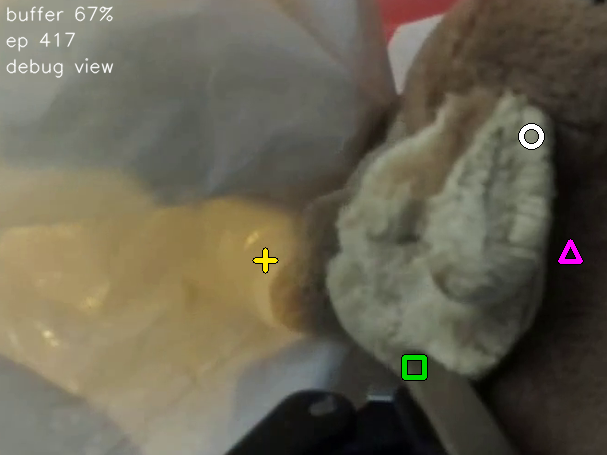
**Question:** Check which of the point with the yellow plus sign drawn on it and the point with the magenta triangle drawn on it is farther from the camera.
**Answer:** point with the yellow plus sign drawn on it

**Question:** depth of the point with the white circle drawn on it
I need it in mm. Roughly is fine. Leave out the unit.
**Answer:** 98

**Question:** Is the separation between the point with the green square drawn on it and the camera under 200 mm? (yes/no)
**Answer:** Yes

